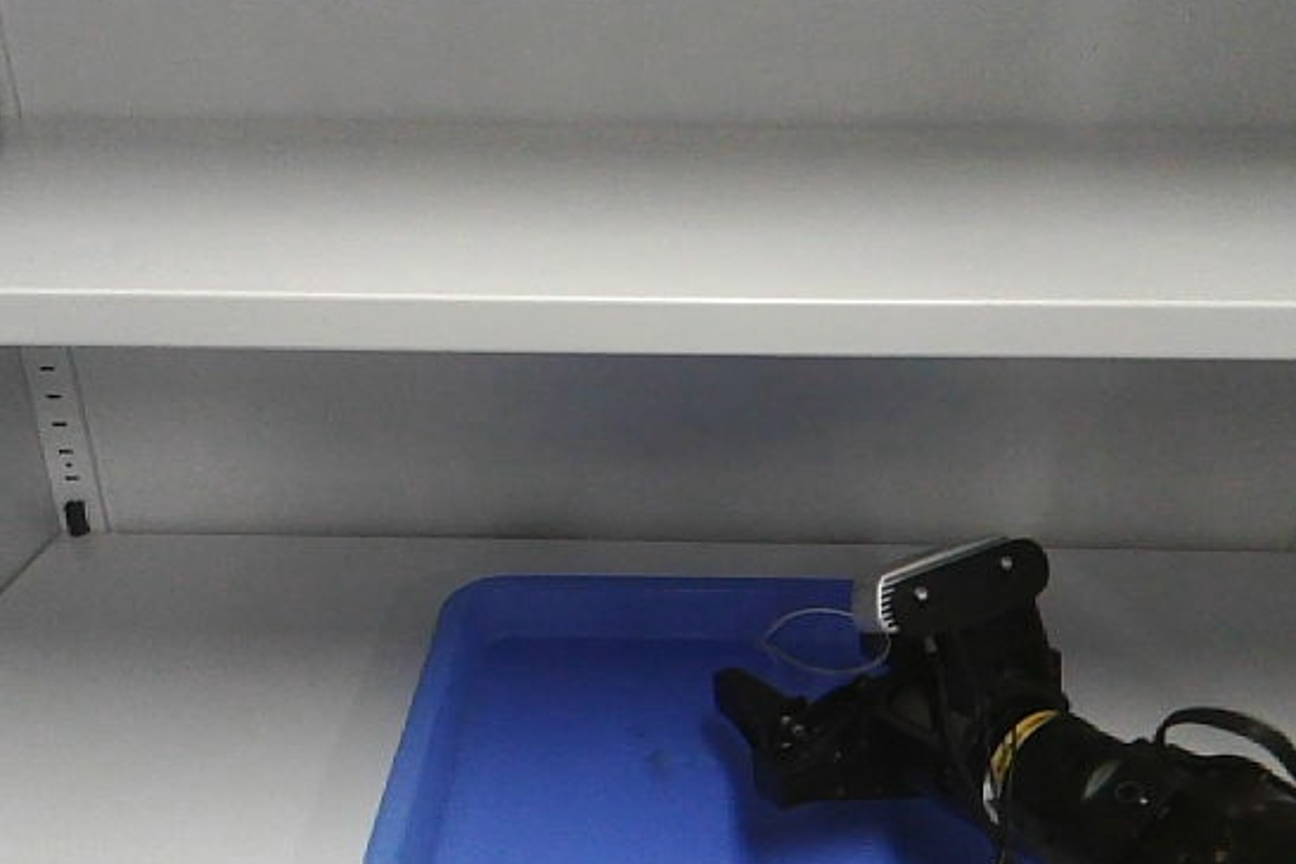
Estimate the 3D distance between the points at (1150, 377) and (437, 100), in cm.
48.9
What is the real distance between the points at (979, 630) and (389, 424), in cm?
45.8
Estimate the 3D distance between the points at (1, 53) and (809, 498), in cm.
56.9
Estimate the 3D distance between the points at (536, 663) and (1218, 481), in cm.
48.1
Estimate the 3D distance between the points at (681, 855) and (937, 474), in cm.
36.5
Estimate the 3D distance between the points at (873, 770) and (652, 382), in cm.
35.2
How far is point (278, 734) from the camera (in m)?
0.62
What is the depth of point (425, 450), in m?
0.80
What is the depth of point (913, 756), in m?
0.48
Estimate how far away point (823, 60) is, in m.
0.69
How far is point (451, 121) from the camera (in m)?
0.70
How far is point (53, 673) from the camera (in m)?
0.67
